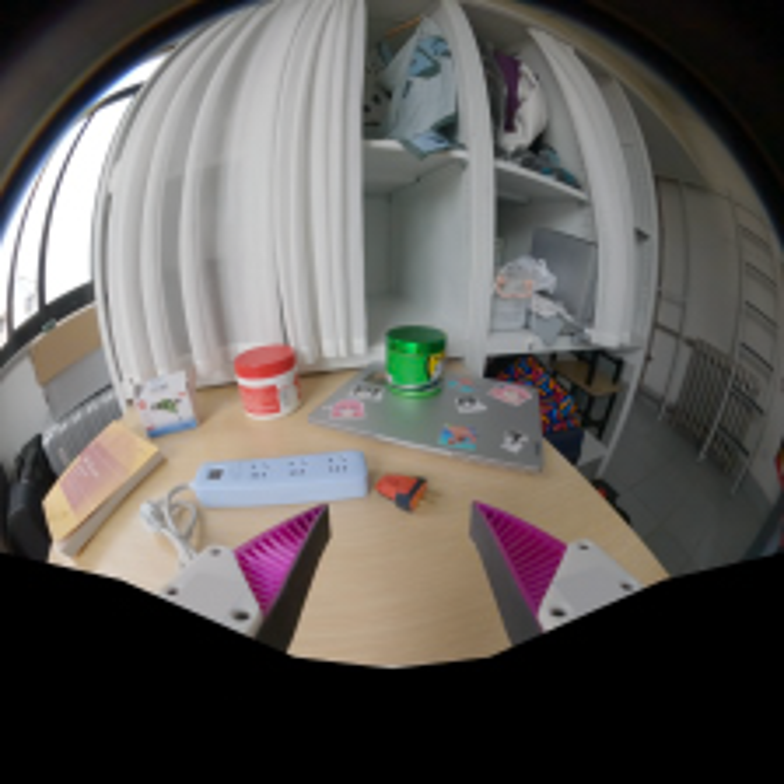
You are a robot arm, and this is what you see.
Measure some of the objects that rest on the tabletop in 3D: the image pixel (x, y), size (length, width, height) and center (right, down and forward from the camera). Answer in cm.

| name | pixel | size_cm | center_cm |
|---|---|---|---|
| orange plug adapter | [407, 491] | [4.7, 3.5, 2.3] | [1.1, 9.8, 29.3] |
| light blue power strip | [344, 474] | [18.5, 4.1, 3.2] | [-11.7, 9.6, 28.9] |

